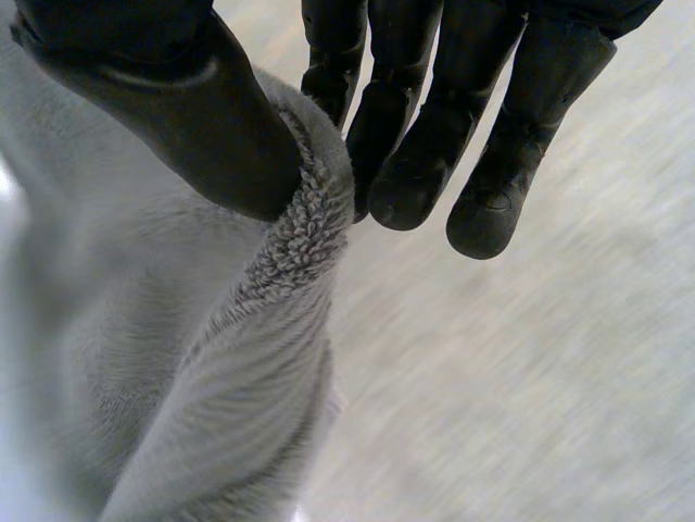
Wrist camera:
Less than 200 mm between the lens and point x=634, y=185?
no
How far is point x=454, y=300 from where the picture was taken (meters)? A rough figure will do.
0.57 m
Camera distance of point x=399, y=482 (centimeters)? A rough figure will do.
55 cm
